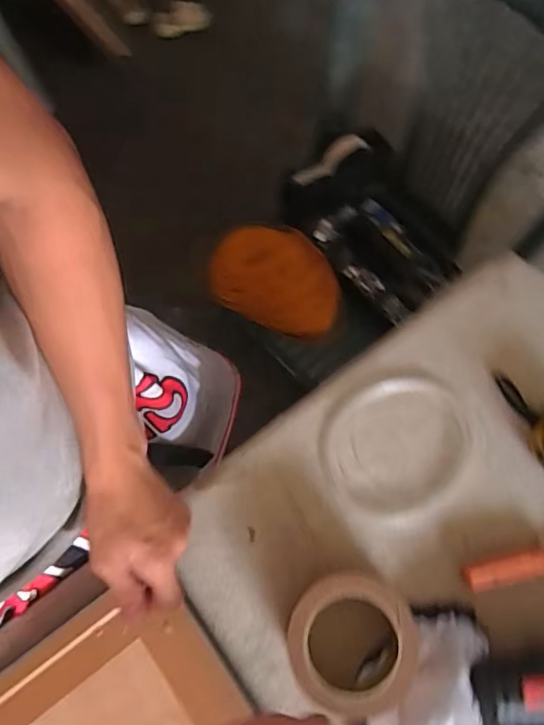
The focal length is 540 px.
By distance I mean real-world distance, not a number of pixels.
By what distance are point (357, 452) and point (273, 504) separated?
0.325ft

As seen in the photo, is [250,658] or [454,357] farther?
[454,357]

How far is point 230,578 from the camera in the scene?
52.6 cm

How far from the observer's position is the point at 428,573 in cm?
51.0

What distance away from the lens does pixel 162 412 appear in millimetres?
542

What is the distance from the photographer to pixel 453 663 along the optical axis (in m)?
0.47

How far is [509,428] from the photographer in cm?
55.2

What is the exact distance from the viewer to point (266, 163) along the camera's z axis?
171.4 centimetres

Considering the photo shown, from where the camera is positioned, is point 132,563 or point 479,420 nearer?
point 132,563

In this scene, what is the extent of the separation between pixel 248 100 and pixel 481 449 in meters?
1.59

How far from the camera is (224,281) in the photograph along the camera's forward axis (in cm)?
96.5

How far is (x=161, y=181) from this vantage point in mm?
1787

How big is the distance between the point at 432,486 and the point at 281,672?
0.727 ft

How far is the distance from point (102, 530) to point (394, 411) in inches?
11.98

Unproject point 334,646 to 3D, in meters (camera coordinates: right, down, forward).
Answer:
(0.058, 0.261, 0.505)

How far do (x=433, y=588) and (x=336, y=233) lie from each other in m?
0.69

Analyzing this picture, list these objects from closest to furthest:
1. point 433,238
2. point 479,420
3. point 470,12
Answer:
point 479,420
point 470,12
point 433,238

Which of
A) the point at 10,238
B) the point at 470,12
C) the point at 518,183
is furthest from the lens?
the point at 518,183

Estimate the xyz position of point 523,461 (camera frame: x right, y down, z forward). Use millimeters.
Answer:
(254, 100, 540)

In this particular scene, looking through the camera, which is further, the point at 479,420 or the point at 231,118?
the point at 231,118

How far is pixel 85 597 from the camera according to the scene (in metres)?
0.51

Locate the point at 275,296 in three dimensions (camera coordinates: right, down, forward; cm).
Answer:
(0.6, -11.6, 94.8)

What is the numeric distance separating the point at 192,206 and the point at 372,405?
52.85 inches
